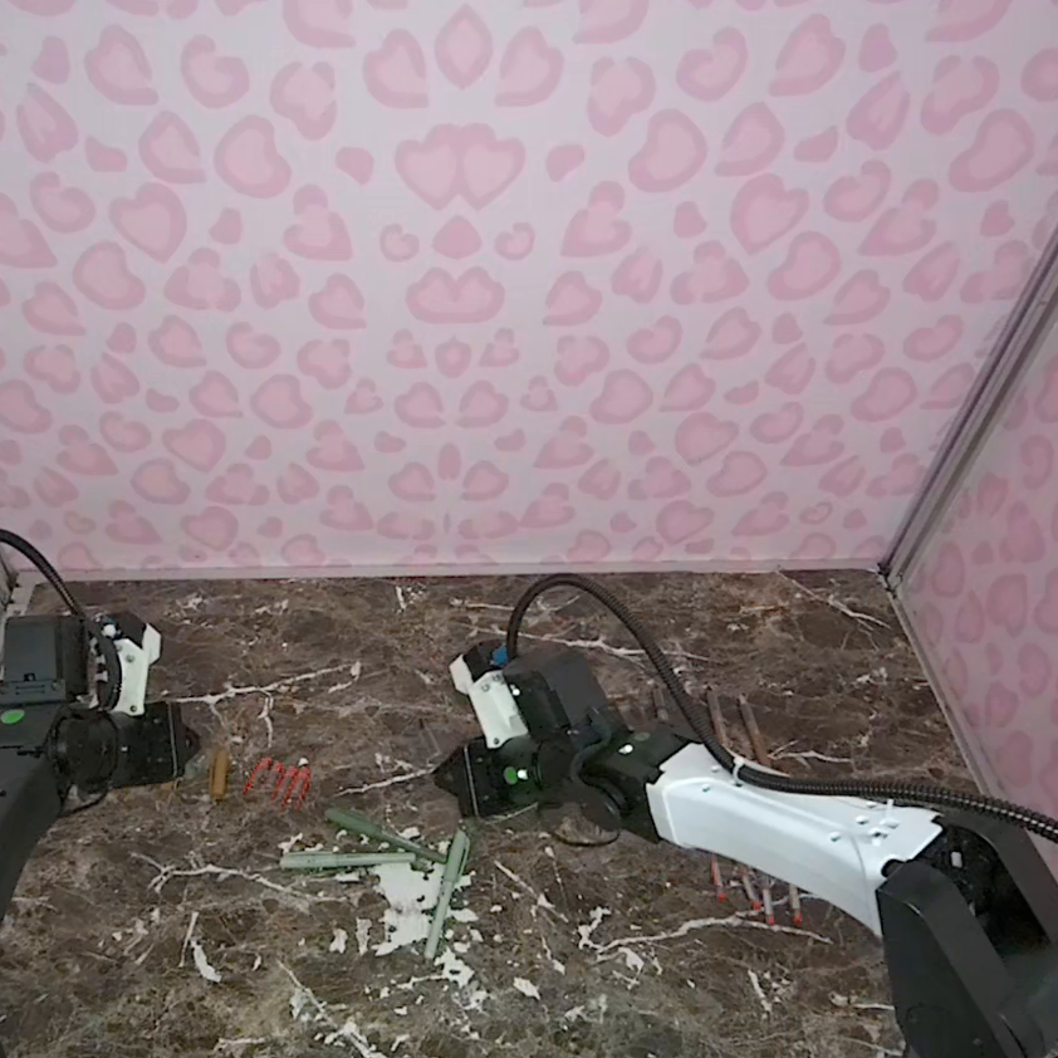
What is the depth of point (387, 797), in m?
1.024
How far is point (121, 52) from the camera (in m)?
0.814
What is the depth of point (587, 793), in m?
0.674
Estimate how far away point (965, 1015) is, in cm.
47.0
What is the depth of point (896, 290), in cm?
98.2
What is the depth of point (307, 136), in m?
0.870
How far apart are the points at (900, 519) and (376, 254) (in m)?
0.754
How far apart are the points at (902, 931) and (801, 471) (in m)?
0.800
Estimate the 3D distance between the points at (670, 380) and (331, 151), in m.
0.443
